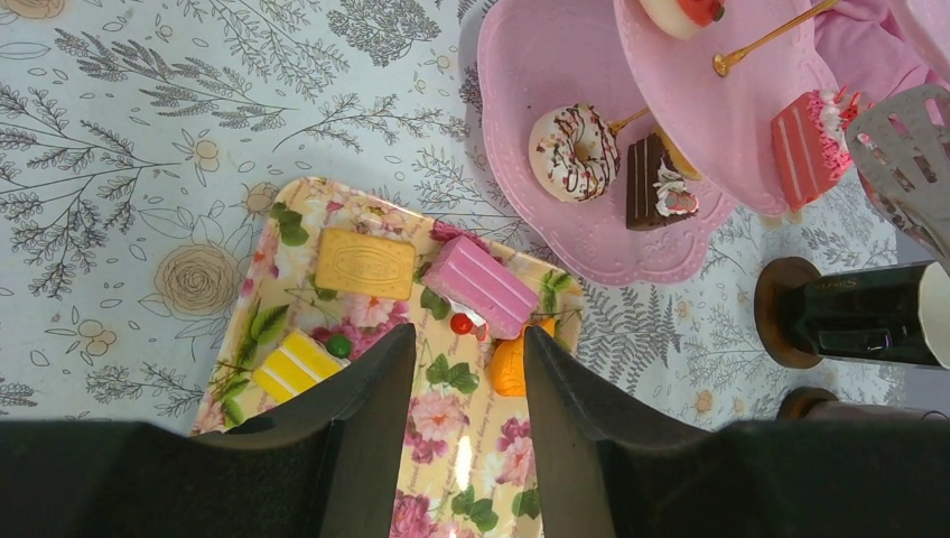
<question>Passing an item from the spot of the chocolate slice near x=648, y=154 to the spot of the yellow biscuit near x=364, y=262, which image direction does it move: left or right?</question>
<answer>Left</answer>
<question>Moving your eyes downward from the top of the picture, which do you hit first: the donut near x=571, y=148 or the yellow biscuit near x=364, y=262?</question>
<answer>The donut</answer>
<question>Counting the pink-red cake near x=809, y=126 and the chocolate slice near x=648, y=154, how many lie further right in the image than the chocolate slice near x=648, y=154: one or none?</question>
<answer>One</answer>
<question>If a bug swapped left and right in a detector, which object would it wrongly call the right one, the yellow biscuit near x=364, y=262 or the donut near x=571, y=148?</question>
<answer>The yellow biscuit</answer>
